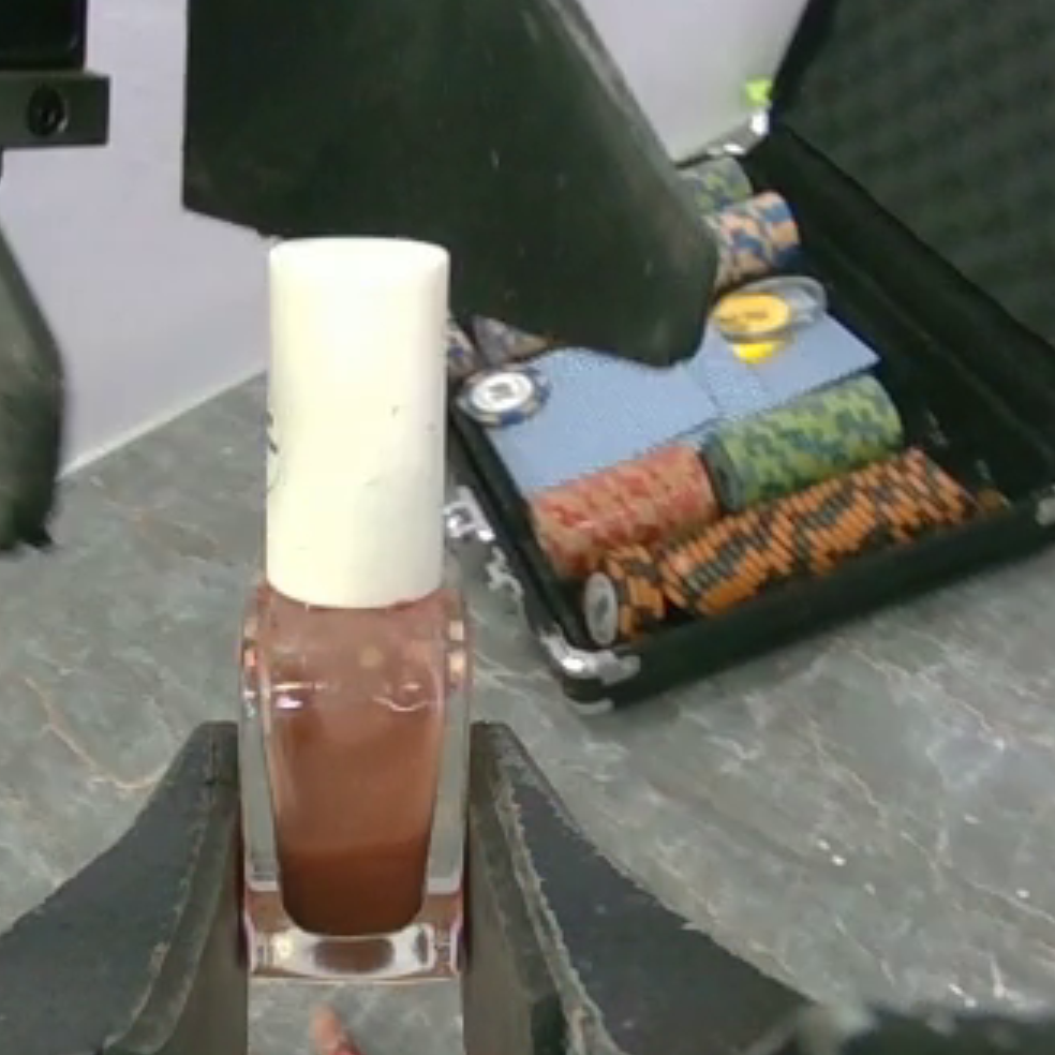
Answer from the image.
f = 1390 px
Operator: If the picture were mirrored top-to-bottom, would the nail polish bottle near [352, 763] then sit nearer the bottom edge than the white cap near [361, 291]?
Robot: no
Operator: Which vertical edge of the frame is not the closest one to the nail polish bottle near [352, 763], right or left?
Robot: right
